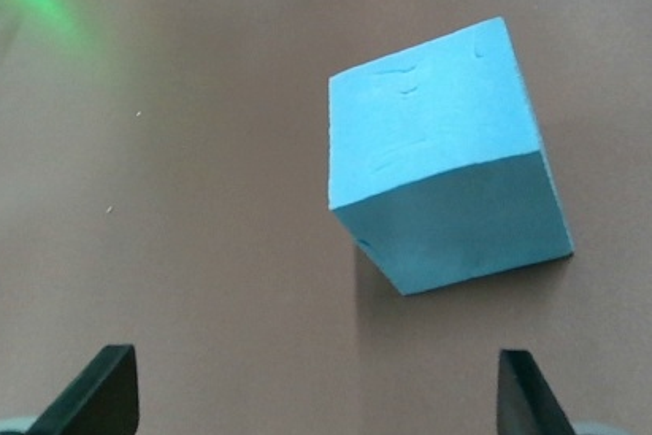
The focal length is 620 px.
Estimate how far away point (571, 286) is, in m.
0.198
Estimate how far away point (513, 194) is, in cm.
17.8
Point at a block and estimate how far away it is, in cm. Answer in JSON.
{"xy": [443, 192], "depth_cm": 17.7}
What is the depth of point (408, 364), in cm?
20.4
